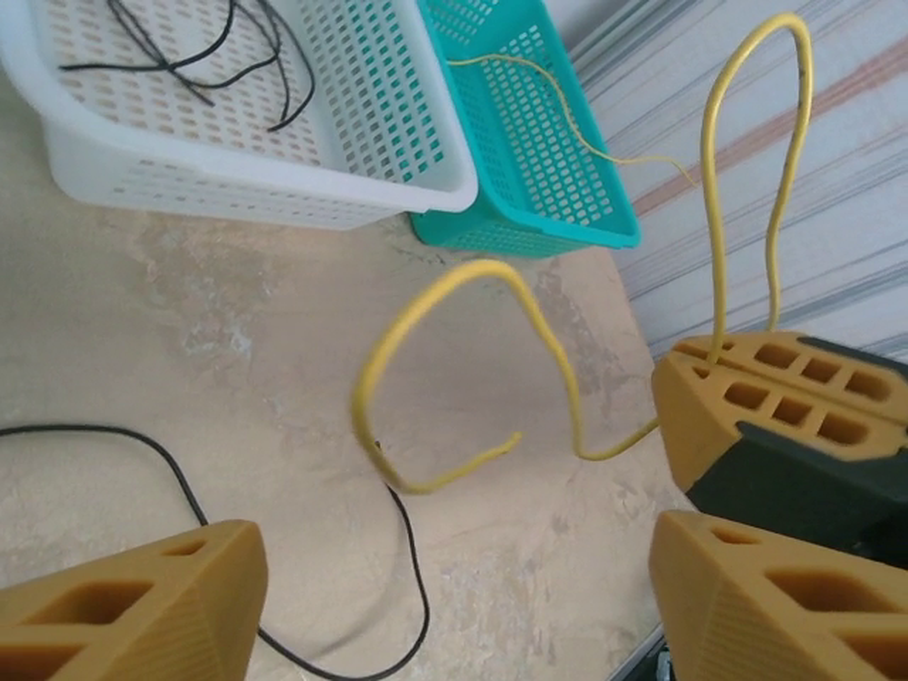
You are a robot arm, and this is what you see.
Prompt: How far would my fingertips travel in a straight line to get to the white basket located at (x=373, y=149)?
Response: 37.5 cm

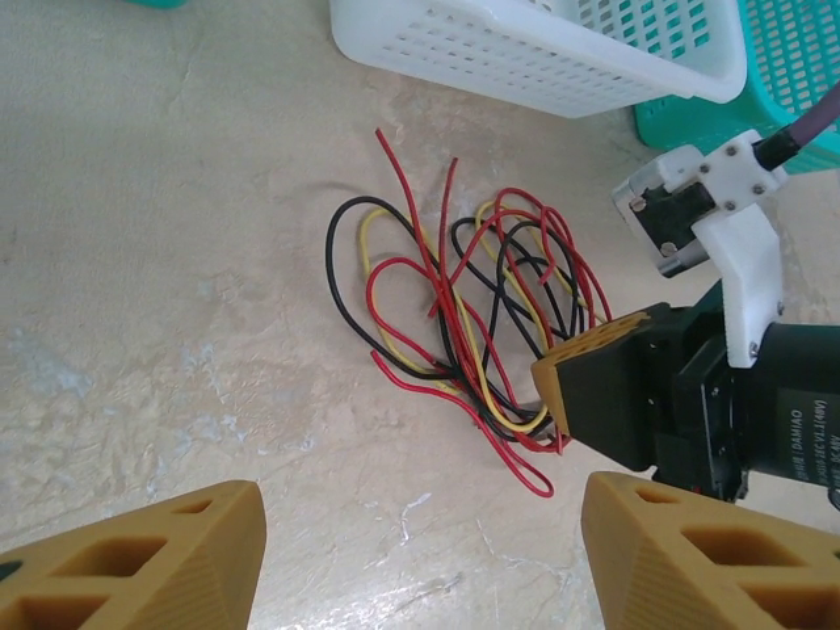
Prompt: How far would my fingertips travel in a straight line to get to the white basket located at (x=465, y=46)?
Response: 23.4 cm

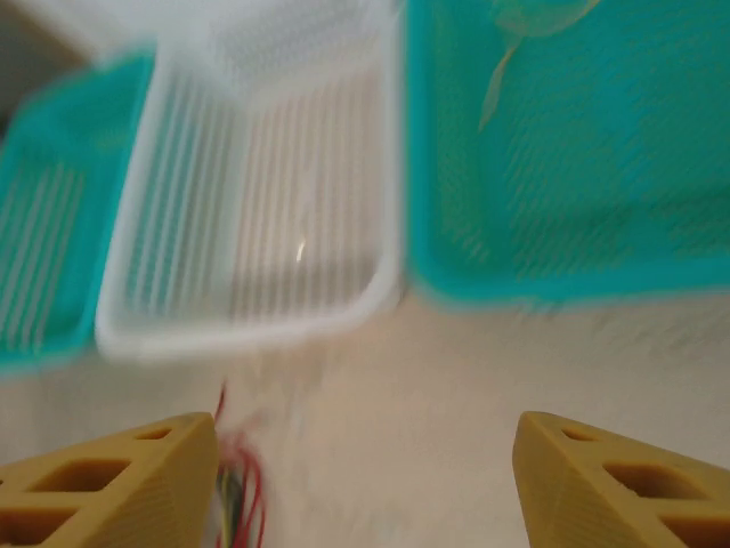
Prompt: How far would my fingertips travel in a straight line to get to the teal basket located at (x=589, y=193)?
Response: 29.5 cm

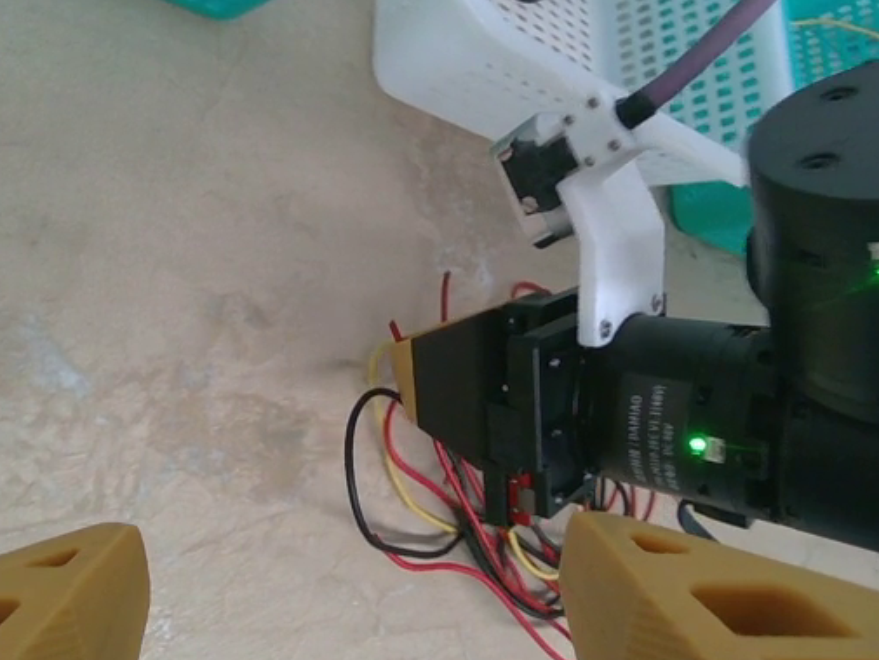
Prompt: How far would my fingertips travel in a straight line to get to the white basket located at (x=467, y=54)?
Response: 24.1 cm

